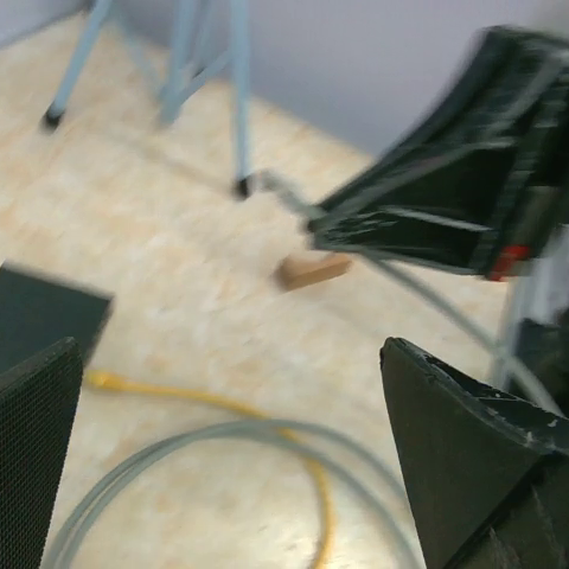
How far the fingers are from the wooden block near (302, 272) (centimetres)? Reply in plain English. Straight-line range from the fingertips to the wooden block near (302, 272): 36.6 centimetres.
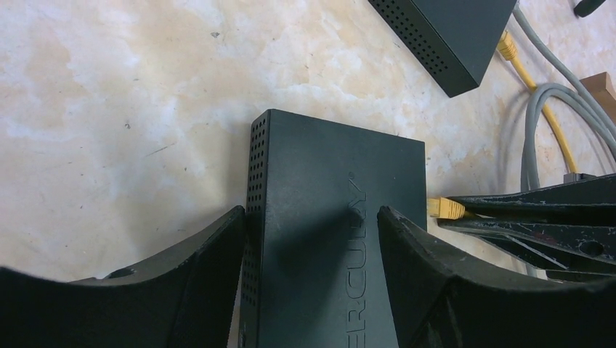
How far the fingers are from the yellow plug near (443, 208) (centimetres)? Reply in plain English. Straight-line range from the fingertips to the yellow plug near (443, 208): 9.7 centimetres.
